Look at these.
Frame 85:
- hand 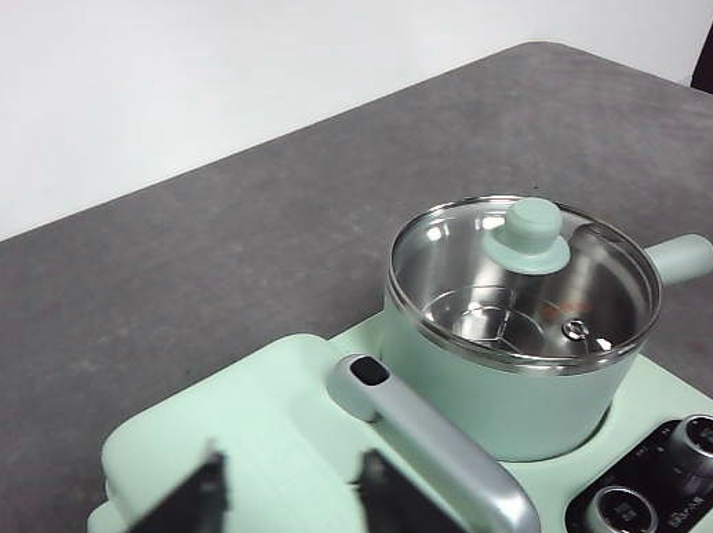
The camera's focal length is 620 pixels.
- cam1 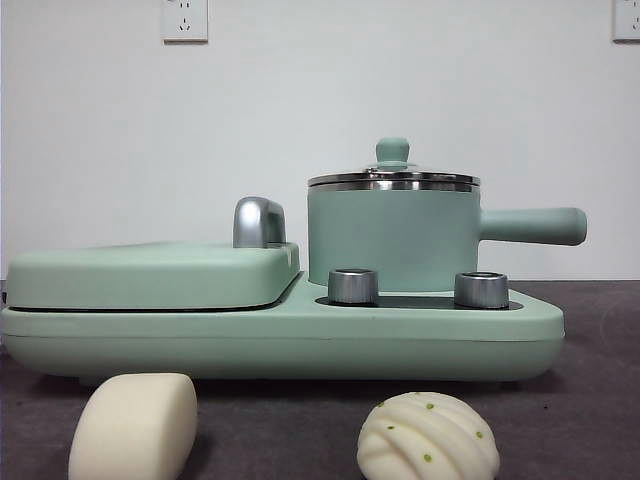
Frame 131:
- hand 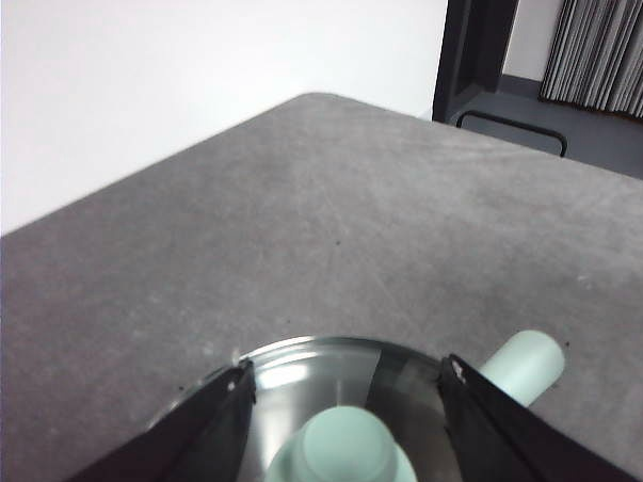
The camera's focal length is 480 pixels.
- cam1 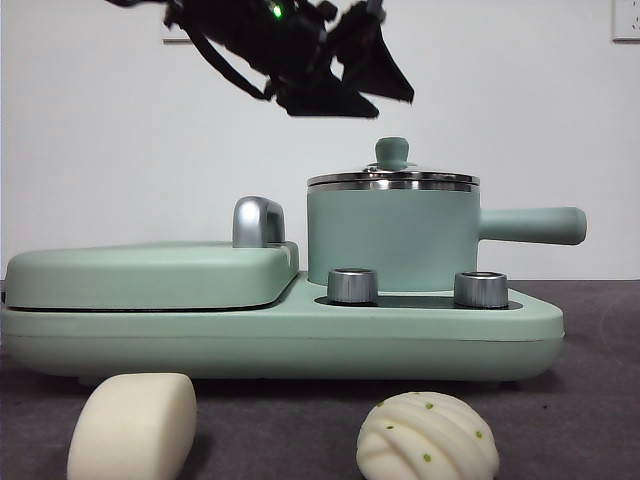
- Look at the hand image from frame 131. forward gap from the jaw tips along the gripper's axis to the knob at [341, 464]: 0.2 inches
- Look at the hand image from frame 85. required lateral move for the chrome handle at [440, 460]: right
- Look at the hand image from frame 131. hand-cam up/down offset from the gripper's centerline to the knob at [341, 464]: down 1.4 inches
